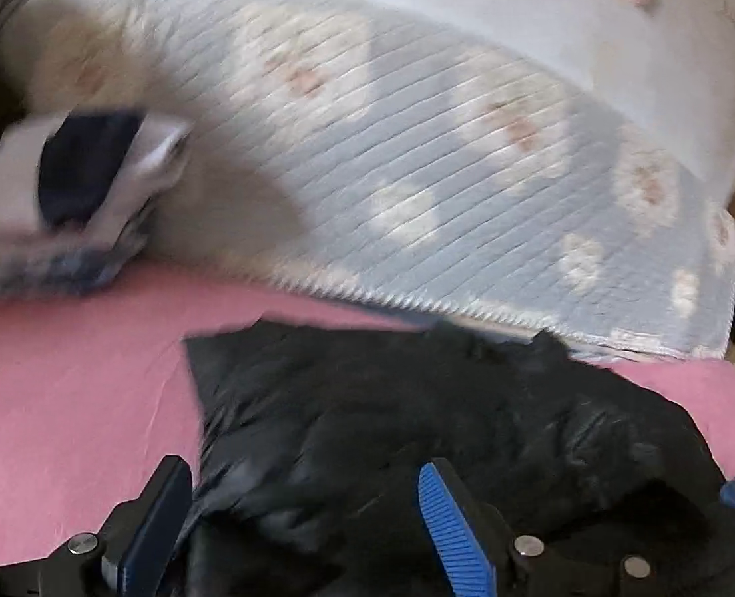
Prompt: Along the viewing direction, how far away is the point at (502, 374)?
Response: about 371 millimetres

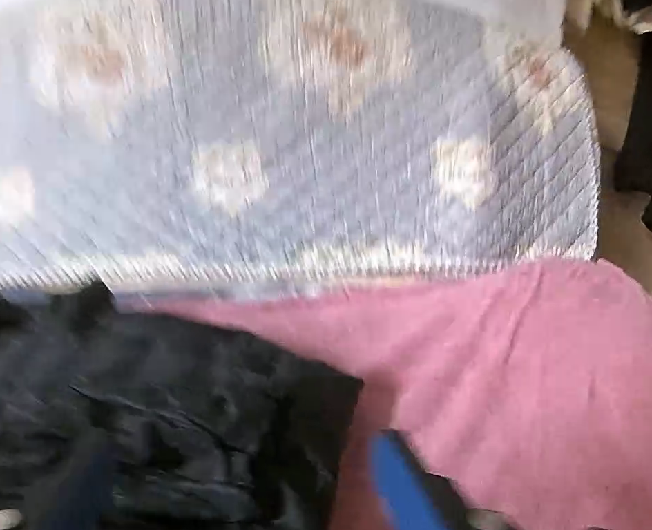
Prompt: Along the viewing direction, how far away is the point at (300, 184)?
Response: about 510 millimetres

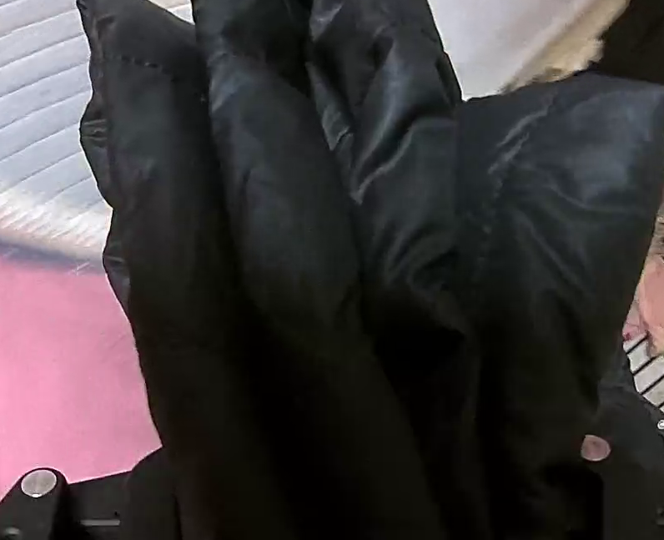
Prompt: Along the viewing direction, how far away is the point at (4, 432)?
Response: about 286 millimetres

